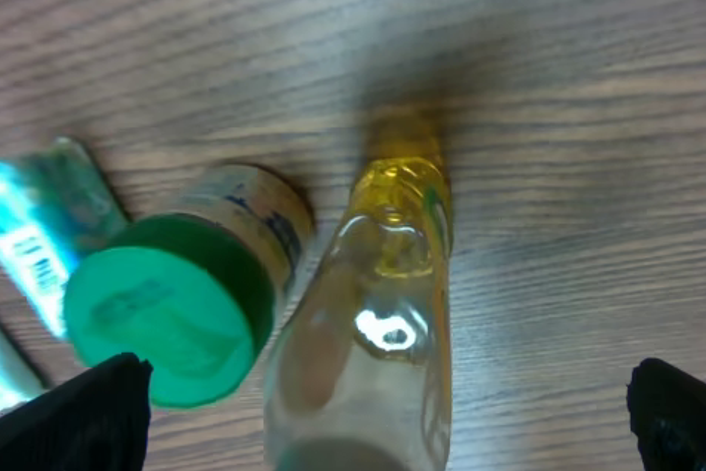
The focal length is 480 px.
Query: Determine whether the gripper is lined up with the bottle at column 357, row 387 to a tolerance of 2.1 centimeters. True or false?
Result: true
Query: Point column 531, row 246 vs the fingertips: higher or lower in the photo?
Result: Point column 531, row 246 is higher in the photo.
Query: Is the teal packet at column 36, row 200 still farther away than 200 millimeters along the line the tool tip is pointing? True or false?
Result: false
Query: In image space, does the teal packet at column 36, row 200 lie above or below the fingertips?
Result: In the photo, the teal packet at column 36, row 200 is above the fingertips.
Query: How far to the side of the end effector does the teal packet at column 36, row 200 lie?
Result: I'd say 0.144 meters left.
